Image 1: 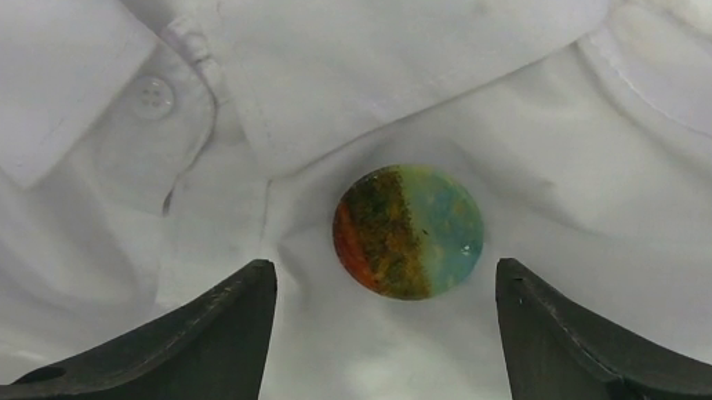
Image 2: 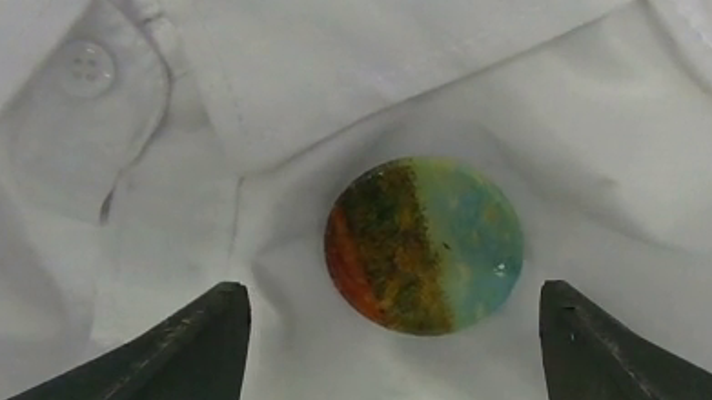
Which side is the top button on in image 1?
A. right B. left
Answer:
B
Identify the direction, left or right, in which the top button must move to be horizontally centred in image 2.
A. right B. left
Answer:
A
